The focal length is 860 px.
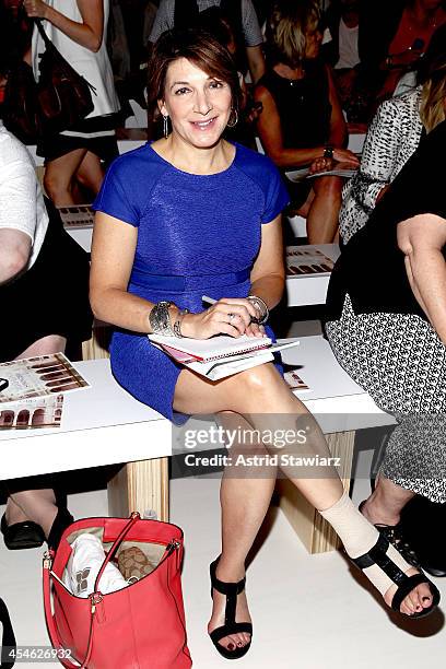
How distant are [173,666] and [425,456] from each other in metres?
0.82

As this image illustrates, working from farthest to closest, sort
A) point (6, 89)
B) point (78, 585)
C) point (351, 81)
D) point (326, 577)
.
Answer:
1. point (351, 81)
2. point (6, 89)
3. point (326, 577)
4. point (78, 585)

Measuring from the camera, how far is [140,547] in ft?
6.76

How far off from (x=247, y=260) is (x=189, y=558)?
33.5 inches

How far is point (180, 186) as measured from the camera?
6.94ft

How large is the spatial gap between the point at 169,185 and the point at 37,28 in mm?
1694

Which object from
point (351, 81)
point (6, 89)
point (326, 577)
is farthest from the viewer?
point (351, 81)

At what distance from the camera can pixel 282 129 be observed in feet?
12.3

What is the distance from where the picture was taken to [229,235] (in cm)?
217

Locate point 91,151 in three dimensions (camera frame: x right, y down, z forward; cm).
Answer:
(-60, -83, 392)

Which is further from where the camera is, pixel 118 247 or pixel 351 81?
pixel 351 81

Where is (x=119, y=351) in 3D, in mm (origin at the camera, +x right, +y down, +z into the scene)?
(-266, 44, 2215)

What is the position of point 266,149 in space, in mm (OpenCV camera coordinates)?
(192, -825, 3836)

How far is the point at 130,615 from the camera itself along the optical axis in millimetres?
1815

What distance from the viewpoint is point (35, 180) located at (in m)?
2.24

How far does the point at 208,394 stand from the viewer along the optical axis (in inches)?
77.6

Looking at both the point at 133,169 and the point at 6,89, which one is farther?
the point at 6,89

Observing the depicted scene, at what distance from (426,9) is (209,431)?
10.8 ft

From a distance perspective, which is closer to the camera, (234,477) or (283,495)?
(234,477)

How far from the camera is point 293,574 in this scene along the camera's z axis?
7.76 feet

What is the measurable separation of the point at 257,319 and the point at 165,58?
66 cm

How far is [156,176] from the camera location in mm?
2096

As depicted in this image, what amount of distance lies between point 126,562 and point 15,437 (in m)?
0.39
